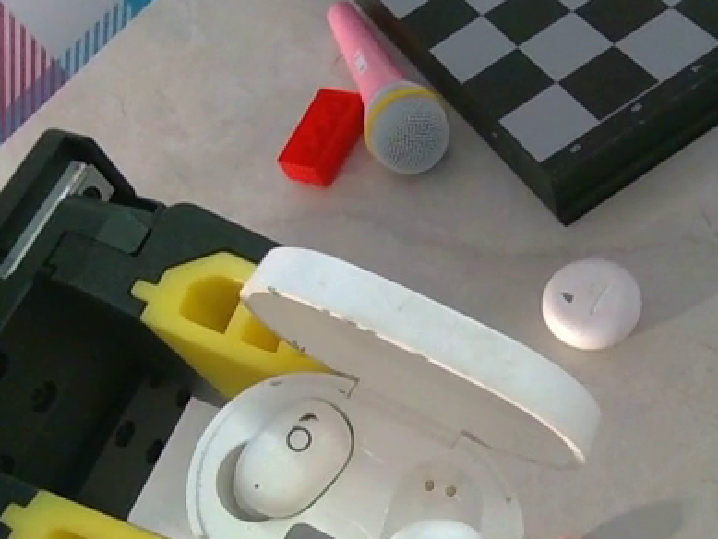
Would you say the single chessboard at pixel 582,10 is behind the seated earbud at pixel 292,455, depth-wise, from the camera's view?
yes
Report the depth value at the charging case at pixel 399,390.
0.117 metres
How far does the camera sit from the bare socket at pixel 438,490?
0.118 metres
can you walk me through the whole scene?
an open white earbud case is at the bottom with one earbud sitting in it, next to a dark box-like thing with yellow pieces on the left. further back there's a red block, a pink toy-looking microphone and part of a black and grey checkered board. a small round pale piece lies by itself on the right, and there's a bit of striped pattern in the top left corner.
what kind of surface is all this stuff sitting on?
it's a pale, smooth surface with faint mottling, like a tabletop or counter.
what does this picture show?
it's a close view of an open white earbud case on a light surface, with a pink microphone, a red block and a checkered board behind it.
